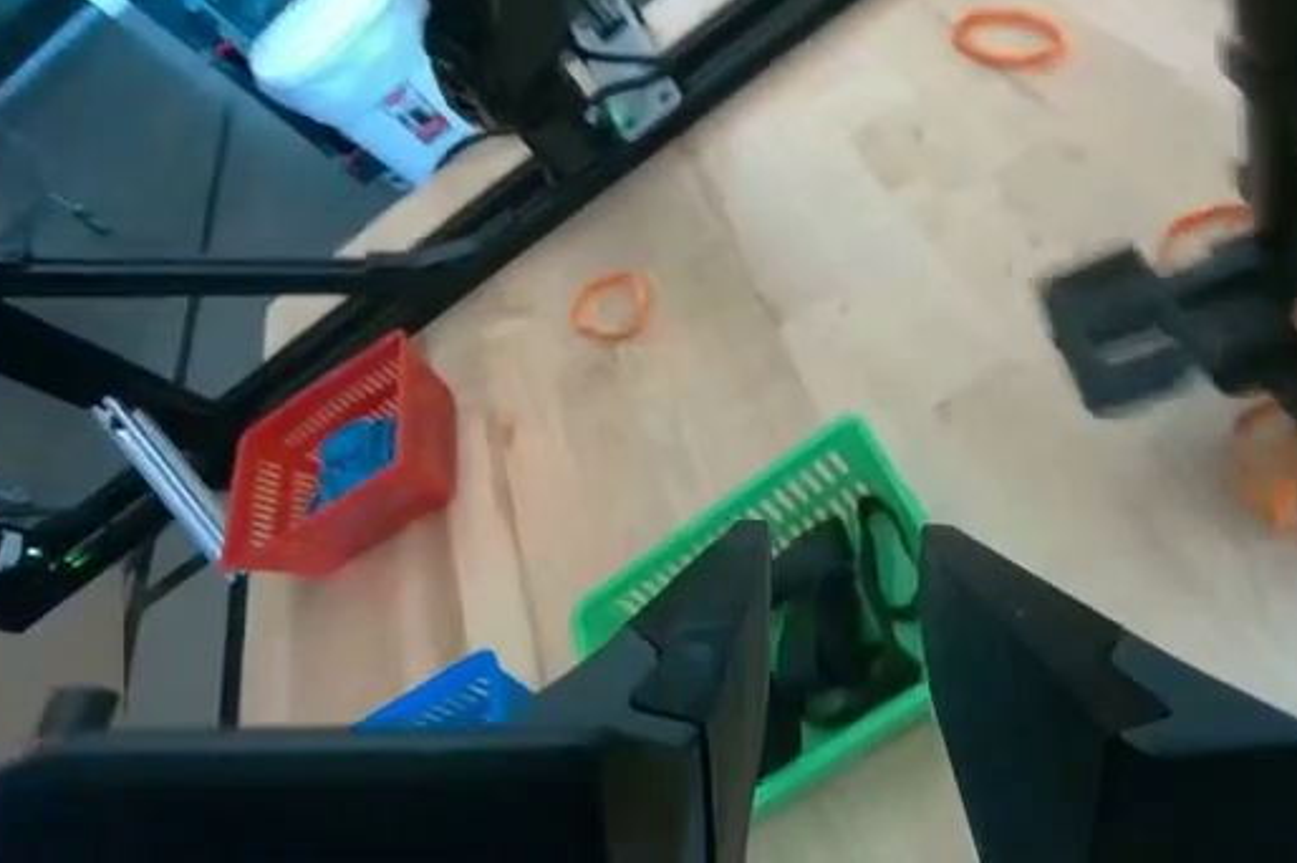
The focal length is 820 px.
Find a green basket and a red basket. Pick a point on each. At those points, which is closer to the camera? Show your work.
Green basket: pixel (811, 488), depth ≈ 34.6 cm
Red basket: pixel (283, 538), depth ≈ 48.1 cm
Depths: 34.6 < 48.1
Closer: green basket
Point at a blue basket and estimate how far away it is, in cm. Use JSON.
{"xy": [470, 697], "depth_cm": 37.5}
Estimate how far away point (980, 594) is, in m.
0.083
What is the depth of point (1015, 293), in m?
0.387
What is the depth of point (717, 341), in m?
0.465
